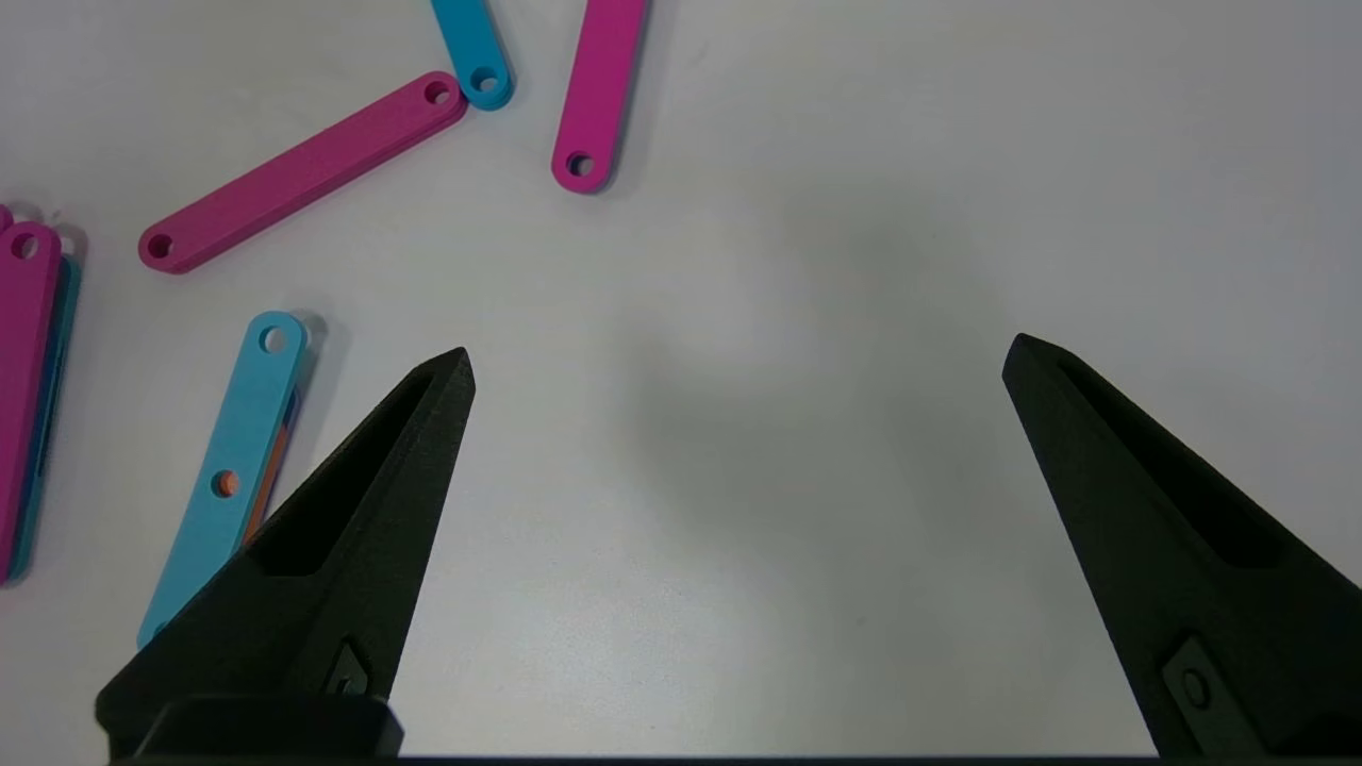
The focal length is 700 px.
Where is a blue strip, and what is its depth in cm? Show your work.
Location: (258, 397)
Edges: (199, 475), (254, 495)
Apparent size = √((254 - 199)² + (495 - 475)²) = 59 px
Real size ≈ 2.0 cm
Depth = focal length × real size / apparent size = 700 × 2.0 / 59 = 23.7 cm
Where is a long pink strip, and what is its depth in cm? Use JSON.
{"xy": [26, 269], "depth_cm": 23.9}
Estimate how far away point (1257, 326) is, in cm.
23.2
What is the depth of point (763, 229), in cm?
24.3
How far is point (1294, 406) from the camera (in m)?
0.23
